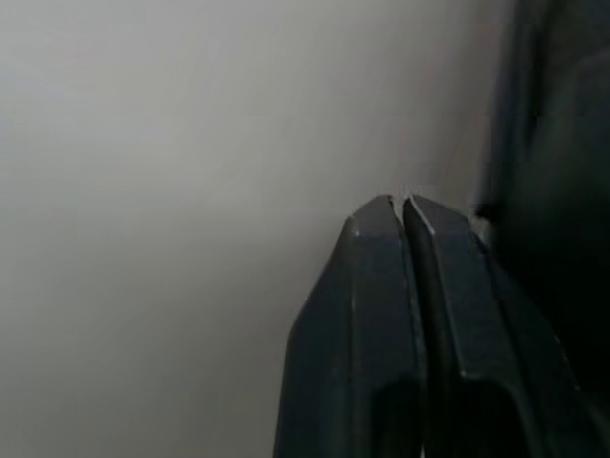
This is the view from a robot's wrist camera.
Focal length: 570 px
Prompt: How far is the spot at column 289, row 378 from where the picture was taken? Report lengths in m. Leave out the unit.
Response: 0.062

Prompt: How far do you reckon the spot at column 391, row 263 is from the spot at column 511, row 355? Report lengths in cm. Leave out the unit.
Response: 1.7

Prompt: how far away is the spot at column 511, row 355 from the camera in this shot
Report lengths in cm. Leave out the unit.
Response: 6.1

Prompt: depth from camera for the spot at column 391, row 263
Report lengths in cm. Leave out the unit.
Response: 6.9

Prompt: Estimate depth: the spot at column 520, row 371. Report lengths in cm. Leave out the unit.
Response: 6.0

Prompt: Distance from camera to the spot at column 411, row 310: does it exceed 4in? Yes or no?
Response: no

